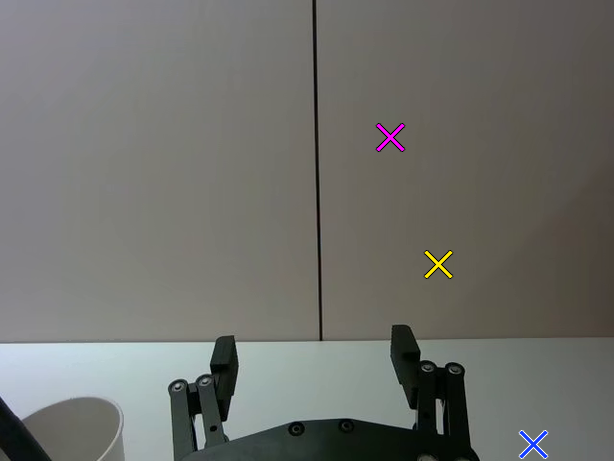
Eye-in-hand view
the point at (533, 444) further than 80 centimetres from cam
no
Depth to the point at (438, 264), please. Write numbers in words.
fifty-one centimetres
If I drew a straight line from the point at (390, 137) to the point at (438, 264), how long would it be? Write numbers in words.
eighteen centimetres
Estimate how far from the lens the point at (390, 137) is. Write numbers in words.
forty-six centimetres
